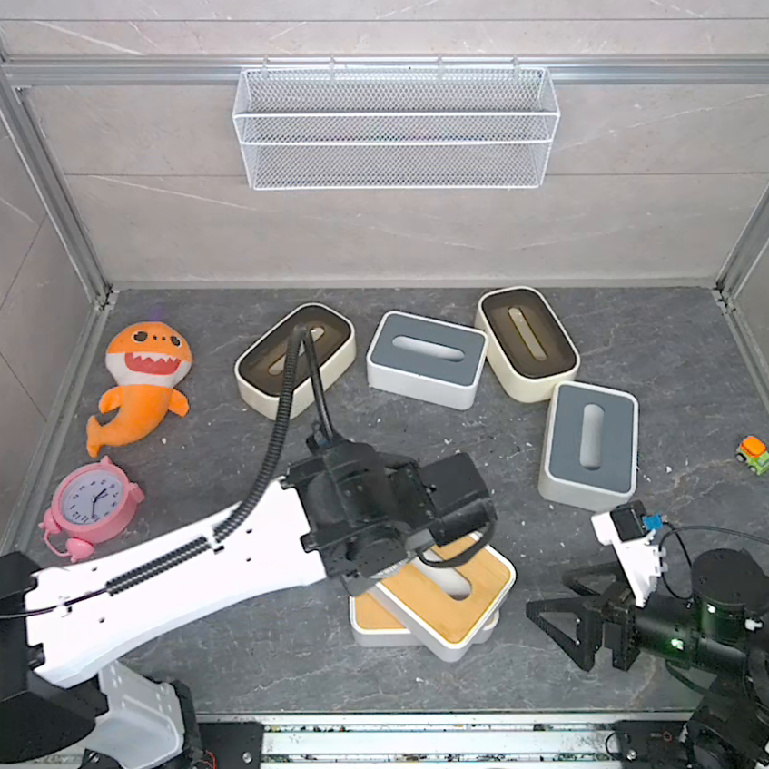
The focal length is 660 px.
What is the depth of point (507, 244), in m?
1.211
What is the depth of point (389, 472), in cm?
51.3
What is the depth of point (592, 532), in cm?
66.0
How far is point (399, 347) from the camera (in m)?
1.112
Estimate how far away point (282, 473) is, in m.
0.989
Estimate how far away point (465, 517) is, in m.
0.504
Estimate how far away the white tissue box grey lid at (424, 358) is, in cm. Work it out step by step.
Opposite edges: (367, 346), (482, 371)
True size ≈ 18.9 cm
Size in pixels = √((482 − 367)² + (371 − 346)²) = 118 px
Depth = focal length × true size ÷ size in pixels = 660 × 18.9 ÷ 118 = 105.7 cm
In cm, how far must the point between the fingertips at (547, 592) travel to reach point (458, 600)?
10.5
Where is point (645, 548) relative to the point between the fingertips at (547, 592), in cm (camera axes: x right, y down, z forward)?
7.9, -6.8, -6.7
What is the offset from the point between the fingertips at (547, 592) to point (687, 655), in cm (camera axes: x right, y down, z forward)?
10.6, 2.0, -9.9
